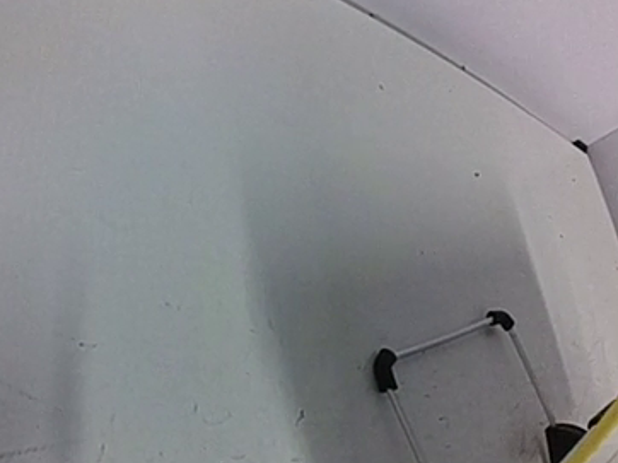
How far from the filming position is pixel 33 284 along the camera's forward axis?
0.736 feet

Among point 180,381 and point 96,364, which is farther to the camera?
point 180,381

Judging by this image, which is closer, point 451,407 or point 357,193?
point 451,407

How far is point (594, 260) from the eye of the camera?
0.64 meters

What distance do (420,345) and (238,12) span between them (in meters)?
0.27

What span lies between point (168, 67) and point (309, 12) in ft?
0.59

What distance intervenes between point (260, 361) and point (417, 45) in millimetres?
411

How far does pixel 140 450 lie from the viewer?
8.74 inches

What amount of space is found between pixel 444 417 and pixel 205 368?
0.17m

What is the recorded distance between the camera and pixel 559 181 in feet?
2.18

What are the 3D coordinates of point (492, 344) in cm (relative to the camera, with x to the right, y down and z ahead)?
(13.9, 8.3, 41.8)

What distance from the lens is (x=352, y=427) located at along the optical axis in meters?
0.30

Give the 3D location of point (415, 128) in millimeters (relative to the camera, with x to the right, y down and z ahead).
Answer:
(91, -87, 485)

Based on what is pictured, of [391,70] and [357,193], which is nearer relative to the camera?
[357,193]

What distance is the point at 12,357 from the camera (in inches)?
8.09

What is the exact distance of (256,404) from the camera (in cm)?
26.9

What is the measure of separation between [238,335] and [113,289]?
67 millimetres

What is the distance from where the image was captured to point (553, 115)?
0.77 m

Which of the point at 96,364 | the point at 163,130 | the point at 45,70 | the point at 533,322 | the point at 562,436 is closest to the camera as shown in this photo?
the point at 96,364

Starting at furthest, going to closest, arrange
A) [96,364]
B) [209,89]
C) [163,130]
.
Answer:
[209,89], [163,130], [96,364]

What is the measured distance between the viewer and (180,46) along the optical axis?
0.35 m

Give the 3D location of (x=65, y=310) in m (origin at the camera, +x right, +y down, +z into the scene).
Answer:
(-0.103, 0.032, 0.229)

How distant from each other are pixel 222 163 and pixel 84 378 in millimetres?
150
